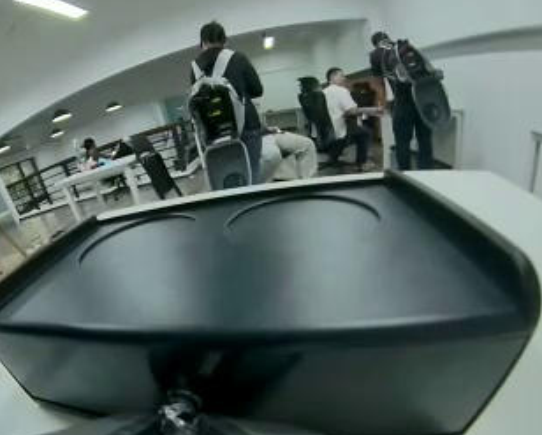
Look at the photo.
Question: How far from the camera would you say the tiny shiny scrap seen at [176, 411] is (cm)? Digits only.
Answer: 8.1

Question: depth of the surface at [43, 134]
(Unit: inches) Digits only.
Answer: 152.3

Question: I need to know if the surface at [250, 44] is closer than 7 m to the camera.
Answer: yep

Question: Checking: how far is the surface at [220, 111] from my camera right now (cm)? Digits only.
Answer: 170.3

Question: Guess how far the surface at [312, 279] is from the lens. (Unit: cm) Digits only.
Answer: 9.8

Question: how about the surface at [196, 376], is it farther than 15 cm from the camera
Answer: nope

